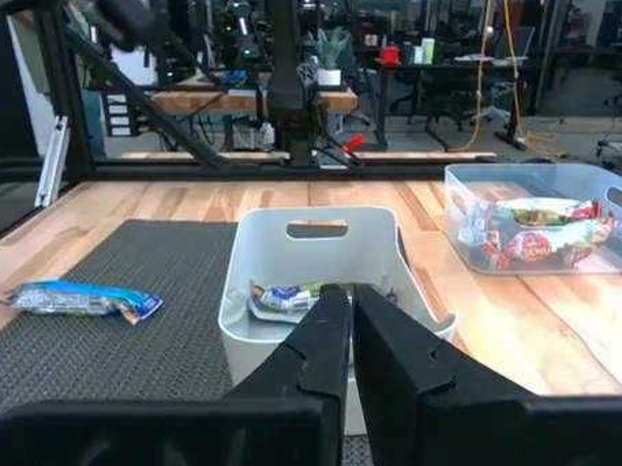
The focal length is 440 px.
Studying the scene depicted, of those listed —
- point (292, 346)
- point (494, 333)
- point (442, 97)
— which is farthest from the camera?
point (442, 97)

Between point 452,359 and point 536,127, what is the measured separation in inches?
179.84

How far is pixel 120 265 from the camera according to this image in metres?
0.481

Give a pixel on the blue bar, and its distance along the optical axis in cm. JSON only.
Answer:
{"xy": [82, 300], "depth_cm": 38.2}

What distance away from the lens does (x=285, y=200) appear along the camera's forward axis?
2.181 ft

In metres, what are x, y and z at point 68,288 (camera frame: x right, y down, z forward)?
(-0.211, 0.048, 0.388)

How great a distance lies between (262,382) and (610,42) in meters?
4.524

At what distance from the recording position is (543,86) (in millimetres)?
3745

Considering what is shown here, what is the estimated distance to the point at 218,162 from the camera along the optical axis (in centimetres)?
77.7

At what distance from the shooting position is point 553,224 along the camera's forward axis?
17.46 inches

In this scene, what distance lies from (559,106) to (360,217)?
4.159 meters

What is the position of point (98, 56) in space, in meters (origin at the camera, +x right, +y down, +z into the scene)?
(-0.337, -0.281, 0.709)

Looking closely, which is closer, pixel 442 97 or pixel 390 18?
pixel 390 18

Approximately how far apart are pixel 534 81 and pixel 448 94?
0.745 meters

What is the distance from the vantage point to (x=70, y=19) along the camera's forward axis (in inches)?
26.43

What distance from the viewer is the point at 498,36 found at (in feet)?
11.382

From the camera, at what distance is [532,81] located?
3.694m

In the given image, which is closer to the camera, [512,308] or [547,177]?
[512,308]
